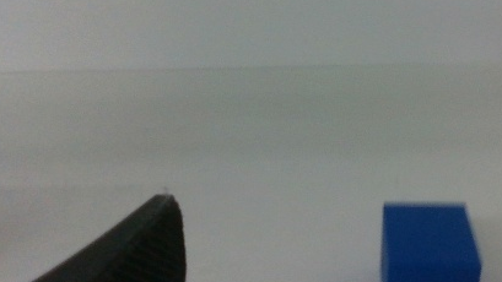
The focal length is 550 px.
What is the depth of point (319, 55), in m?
0.645
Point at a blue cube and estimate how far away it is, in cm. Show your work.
Location: (430, 255)
Opposite edges: (382, 256), (479, 256)
Span in pixels = 479 − 382 = 97 px
Physical span ≈ 5.1 cm
Depth = focal length × physical span ÷ span in pixels = 550 × 5.1 ÷ 97 = 28.9 cm
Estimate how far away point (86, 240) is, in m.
0.392
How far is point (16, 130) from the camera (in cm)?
53.9
